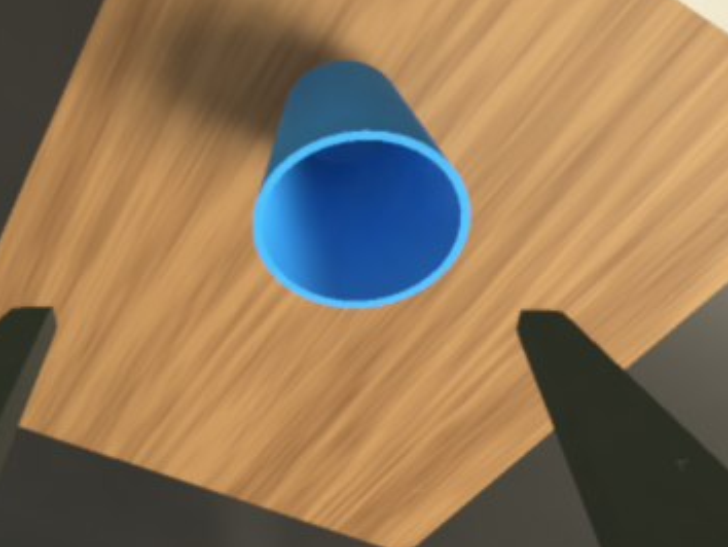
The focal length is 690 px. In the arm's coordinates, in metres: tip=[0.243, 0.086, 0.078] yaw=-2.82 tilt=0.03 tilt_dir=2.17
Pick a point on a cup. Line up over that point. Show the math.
Cup: at (356, 194)
Where the gripper would land: (284, 5)
Offset right in the picture ≈ 0.030 m
Offset up in the picture ≈ -0.073 m
Picture right, in the arm's axes = (cos(yaw), sin(yaw)) = (cos(-2.82), sin(-2.82)) = (-0.949, -0.316)
Picture up, in the arm's axes = (-sin(yaw), cos(yaw)) = (0.316, -0.949)
Move = offset right × picture right + offset up × picture up = 0.030 × (-0.949, -0.316) + (-0.073) × (0.316, -0.949) = (-0.052, 0.060) m
Goal = tip + move = (0.243, 0.086) + (-0.052, 0.060) = (0.191, 0.146) m
Distance to move = √((-0.052)² + 0.060²) = 0.079 m
Lined up already (within 0.02 m)? 0.079 ≥ 0.02, so no
